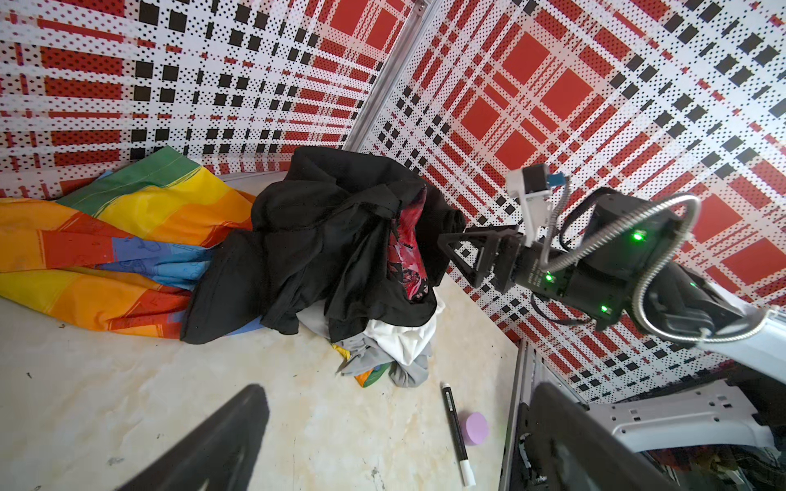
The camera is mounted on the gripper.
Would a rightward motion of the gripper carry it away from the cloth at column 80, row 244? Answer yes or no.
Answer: Yes.
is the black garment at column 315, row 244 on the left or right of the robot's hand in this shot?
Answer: Left.
